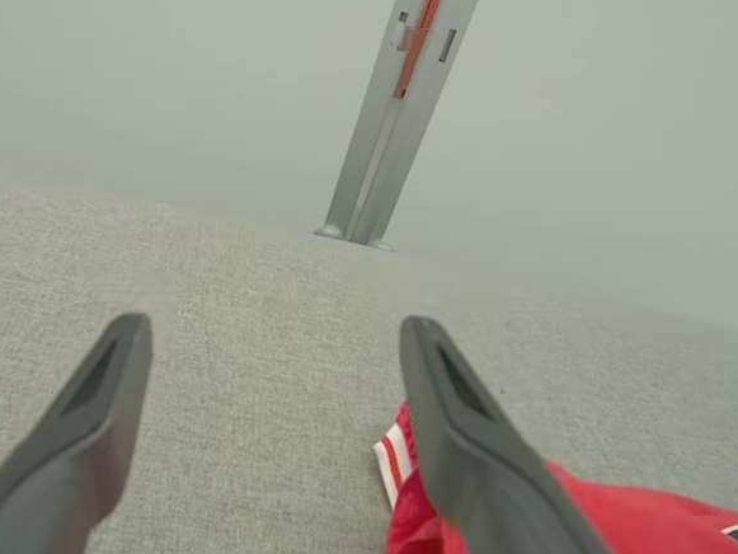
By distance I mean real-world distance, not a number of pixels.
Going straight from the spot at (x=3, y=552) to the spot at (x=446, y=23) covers 717 mm.
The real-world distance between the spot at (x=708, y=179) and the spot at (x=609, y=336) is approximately 487 mm.
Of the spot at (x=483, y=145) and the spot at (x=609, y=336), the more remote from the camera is the spot at (x=483, y=145).
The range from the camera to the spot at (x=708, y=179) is 852 mm.
